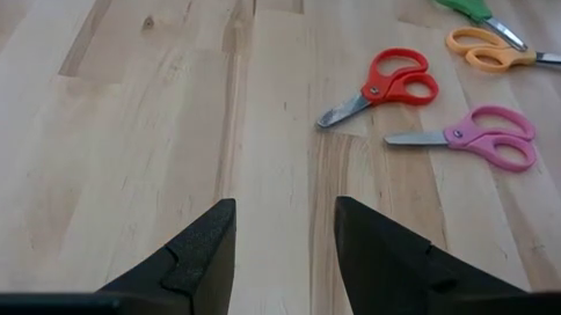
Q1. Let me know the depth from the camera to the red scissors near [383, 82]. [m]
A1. Around 0.287 metres.

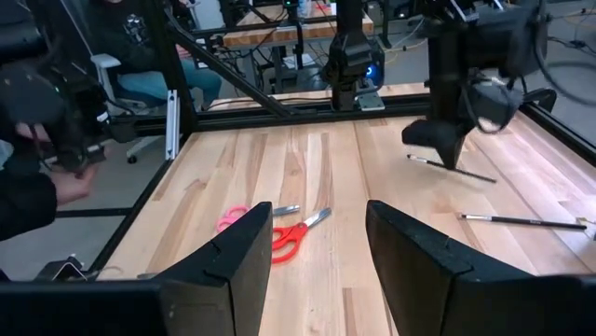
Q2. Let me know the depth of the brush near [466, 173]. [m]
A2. Around 0.482 metres.

